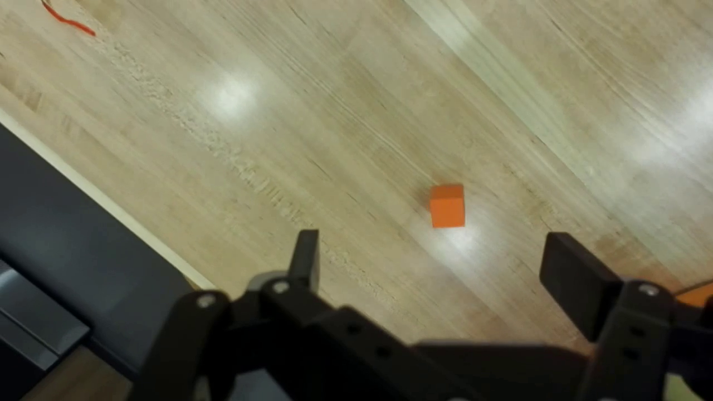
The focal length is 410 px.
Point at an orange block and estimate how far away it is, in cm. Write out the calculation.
Position in the image: (448, 206)
Edges: (445, 184), (448, 228)
Size in pixels = √((448 - 445)² + (228 - 184)²) = 44 px
True size ≈ 3.6 cm
Depth = focal length · true size / size in pixels = 410 · 3.6 / 44 = 33.5 cm
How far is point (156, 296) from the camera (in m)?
2.035
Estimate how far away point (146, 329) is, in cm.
217.1
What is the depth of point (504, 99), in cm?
30.3
